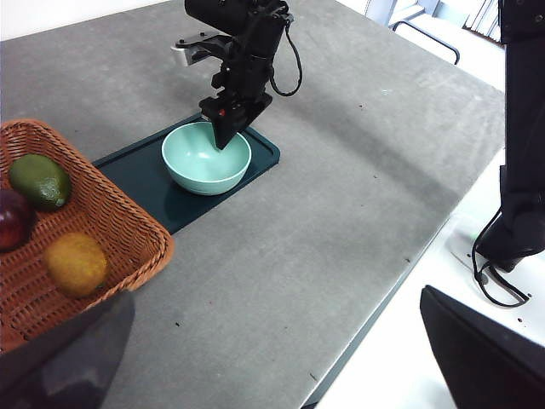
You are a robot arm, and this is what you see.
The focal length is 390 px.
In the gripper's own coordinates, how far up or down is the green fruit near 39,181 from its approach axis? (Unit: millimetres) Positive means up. -59
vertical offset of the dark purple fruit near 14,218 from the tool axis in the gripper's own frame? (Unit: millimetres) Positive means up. -87
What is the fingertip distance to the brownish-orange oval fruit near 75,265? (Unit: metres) 0.341
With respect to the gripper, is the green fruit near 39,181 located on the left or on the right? left
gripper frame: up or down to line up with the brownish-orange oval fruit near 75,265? down
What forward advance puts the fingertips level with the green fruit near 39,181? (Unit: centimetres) 32.1
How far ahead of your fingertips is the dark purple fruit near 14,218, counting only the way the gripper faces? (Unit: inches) 10.9
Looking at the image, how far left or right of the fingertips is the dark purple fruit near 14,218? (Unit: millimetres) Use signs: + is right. -281
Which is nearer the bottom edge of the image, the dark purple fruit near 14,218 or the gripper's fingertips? the gripper's fingertips
